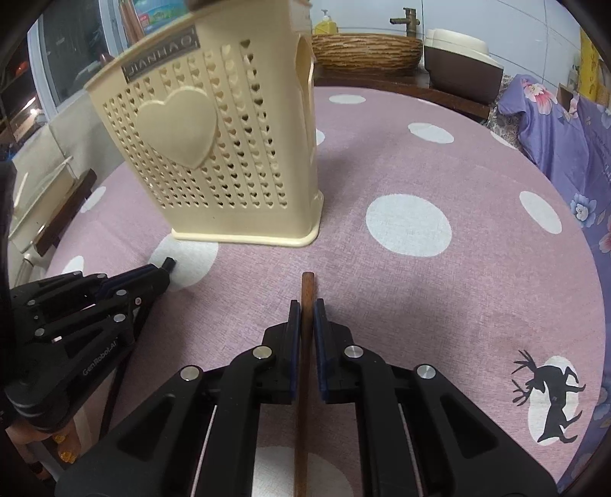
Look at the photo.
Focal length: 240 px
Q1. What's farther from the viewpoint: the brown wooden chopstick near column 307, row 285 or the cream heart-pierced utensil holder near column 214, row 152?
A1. the brown wooden chopstick

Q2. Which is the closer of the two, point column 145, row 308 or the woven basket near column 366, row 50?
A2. point column 145, row 308

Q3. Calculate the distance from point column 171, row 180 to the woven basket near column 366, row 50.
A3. about 0.659 m

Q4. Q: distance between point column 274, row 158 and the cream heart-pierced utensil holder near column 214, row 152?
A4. about 0.035 m

